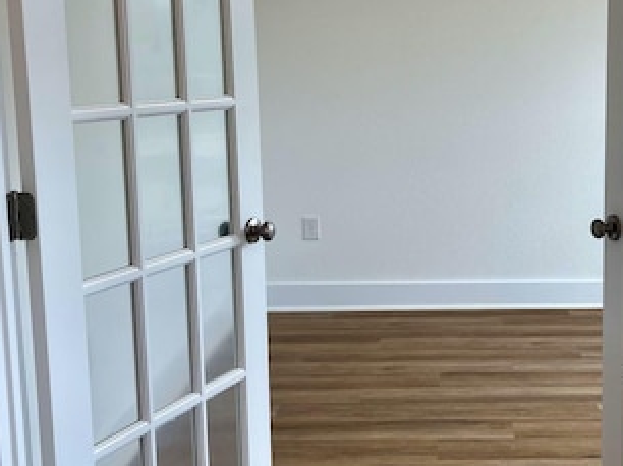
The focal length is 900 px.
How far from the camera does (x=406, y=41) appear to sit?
446 centimetres

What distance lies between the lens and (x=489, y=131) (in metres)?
4.47

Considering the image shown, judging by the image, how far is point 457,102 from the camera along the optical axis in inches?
176

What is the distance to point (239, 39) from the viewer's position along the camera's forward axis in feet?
7.04

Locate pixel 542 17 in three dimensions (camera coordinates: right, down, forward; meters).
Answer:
(1.14, -1.07, 4.33)

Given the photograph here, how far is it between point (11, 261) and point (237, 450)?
85 centimetres

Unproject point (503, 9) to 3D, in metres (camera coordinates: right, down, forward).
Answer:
(0.95, -1.11, 4.35)

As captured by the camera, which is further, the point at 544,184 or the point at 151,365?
the point at 544,184

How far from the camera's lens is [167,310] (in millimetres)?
2037

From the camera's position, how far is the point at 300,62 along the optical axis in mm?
4555

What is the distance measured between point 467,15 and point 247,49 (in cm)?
248

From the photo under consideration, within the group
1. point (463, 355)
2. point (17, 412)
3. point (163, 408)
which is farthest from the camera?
point (463, 355)

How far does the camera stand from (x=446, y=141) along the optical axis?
14.8 feet

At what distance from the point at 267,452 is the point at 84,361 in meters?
0.73

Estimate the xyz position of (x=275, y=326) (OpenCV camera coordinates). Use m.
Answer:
(-0.16, 0.45, 4.52)

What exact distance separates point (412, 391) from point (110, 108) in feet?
6.92

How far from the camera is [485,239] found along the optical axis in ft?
15.0

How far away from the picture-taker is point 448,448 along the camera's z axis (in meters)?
3.06

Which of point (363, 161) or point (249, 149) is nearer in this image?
point (249, 149)

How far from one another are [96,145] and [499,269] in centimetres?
311

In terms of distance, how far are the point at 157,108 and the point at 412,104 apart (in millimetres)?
2725

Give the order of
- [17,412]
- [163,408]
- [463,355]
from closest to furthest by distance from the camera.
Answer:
[17,412], [163,408], [463,355]

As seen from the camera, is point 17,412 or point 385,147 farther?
point 385,147
